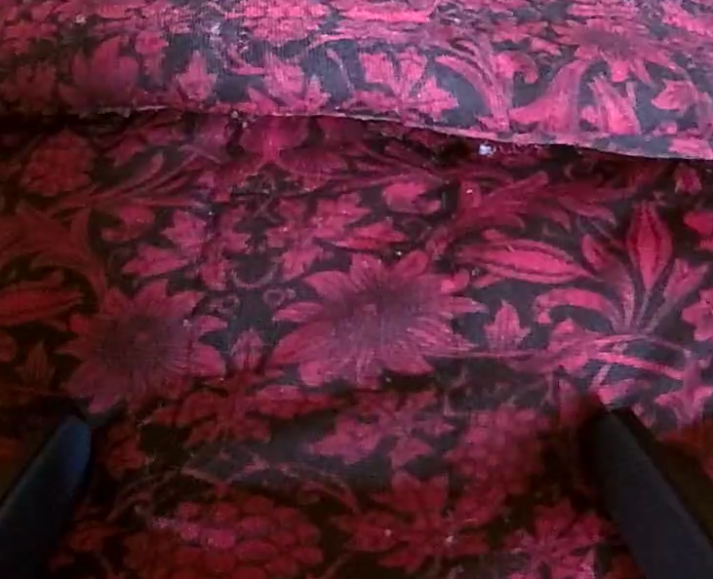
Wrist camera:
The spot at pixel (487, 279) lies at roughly 11.5 centimeters from the camera.
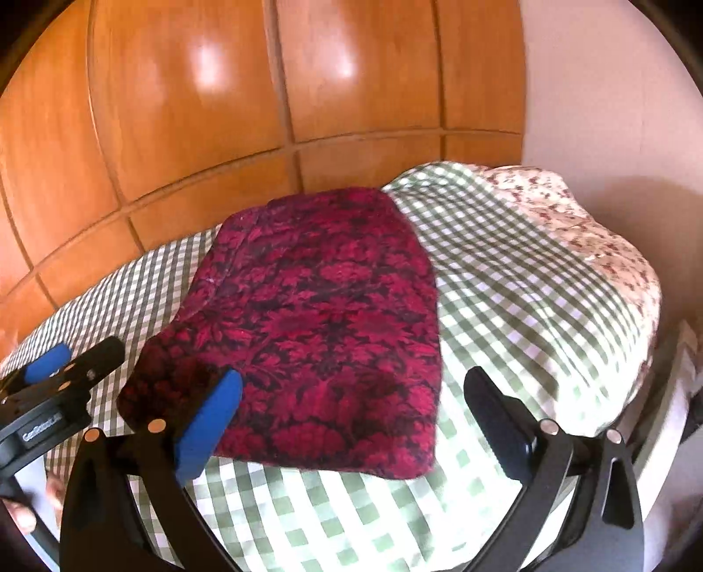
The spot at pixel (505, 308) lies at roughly 29.3 centimeters from the camera.
